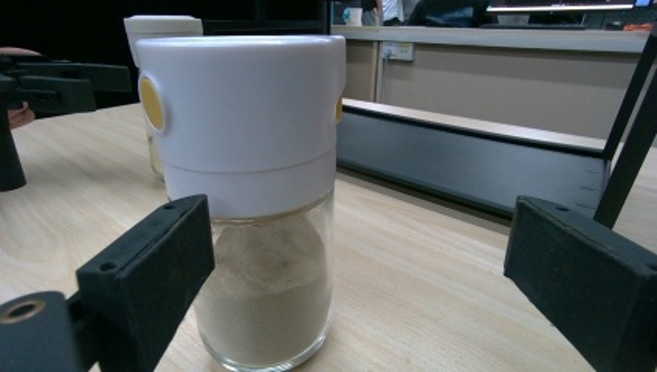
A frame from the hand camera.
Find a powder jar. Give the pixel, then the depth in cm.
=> [253, 202], 10.1 centimetres
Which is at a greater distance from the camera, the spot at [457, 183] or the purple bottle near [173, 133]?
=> not found
